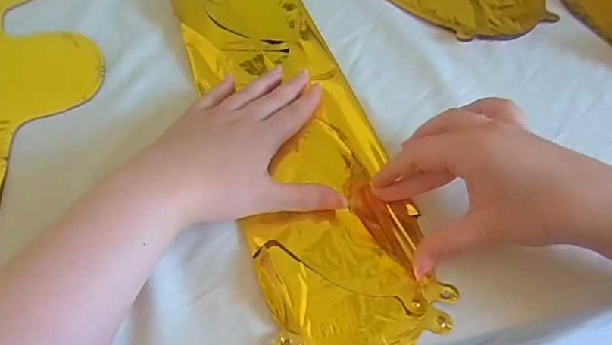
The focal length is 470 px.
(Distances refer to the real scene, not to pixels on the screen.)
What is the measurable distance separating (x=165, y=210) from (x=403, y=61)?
25.9 centimetres

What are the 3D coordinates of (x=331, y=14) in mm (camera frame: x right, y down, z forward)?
(25, -155, 463)

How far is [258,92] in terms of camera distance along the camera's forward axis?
38.2 cm

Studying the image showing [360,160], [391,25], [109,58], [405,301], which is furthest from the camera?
[391,25]

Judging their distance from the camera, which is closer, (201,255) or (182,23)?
(201,255)

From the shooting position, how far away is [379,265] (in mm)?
312

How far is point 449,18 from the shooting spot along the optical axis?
18.25 inches

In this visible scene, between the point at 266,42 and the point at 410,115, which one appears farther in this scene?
the point at 266,42

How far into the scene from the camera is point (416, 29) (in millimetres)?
453

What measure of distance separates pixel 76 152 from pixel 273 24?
0.685 ft

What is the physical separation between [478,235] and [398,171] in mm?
69

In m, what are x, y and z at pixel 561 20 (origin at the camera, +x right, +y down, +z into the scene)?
(0.258, -0.153, 0.469)

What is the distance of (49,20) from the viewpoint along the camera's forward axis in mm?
440

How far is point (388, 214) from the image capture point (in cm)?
33.7

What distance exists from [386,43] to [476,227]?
21.9cm

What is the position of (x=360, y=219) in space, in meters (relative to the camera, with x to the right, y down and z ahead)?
(0.039, 0.034, 0.331)

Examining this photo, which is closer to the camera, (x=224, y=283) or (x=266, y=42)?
(x=224, y=283)

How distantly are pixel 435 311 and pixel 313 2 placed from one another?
1.060 feet

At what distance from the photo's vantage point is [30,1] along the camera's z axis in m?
0.455

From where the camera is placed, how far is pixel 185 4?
451mm

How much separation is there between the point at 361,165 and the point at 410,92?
96 mm

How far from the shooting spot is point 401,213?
13.29 inches

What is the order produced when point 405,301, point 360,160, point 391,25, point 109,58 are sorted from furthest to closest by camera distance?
point 391,25
point 109,58
point 360,160
point 405,301
